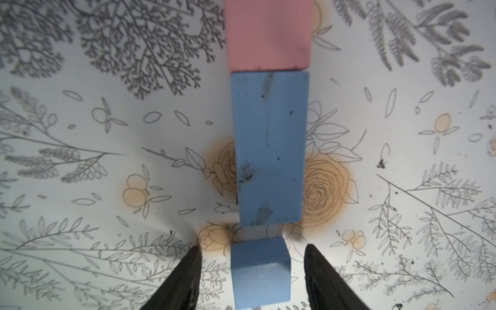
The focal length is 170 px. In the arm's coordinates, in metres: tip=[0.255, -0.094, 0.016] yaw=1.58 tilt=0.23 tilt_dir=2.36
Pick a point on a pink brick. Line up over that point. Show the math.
Pink brick: pixel (268, 35)
Going straight down, the gripper lands at: (250, 252)
Error right in the picture ≈ 0.004 m
Error up in the picture ≈ 0.094 m
Picture right, in the arm's axes = (cos(yaw), sin(yaw)) = (cos(1.58), sin(1.58)) = (-0.009, 1.000)
Picture up, in the arm's axes = (-sin(yaw), cos(yaw)) = (-1.000, -0.009)
Move = error right × picture right + error up × picture up = 0.004 × (-0.009, 1.000) + 0.094 × (-1.000, -0.009) = (-0.094, 0.003) m
New position = tip + move = (0.255, -0.094) + (-0.094, 0.003) = (0.161, -0.091) m
Length of the move = √((-0.094)² + 0.003²) = 0.094 m
Lined up before the move (within 0.02 m)? 0.094 ≥ 0.02, so no
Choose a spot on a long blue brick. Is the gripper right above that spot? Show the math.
Long blue brick: pixel (270, 150)
Going straight down, the gripper lands at: (250, 252)
Error right in the picture ≈ 0.006 m
Error up in the picture ≈ 0.057 m
Picture right, in the arm's axes = (cos(yaw), sin(yaw)) = (cos(1.58), sin(1.58)) = (-0.009, 1.000)
Picture up, in the arm's axes = (-sin(yaw), cos(yaw)) = (-1.000, -0.009)
Move = error right × picture right + error up × picture up = 0.006 × (-0.009, 1.000) + 0.057 × (-1.000, -0.009) = (-0.057, 0.005) m
New position = tip + move = (0.255, -0.094) + (-0.057, 0.005) = (0.198, -0.089) m
Length of the move = √((-0.057)² + 0.005²) = 0.057 m
Lined up (within 0.02 m)? 0.057 ≥ 0.02, so no
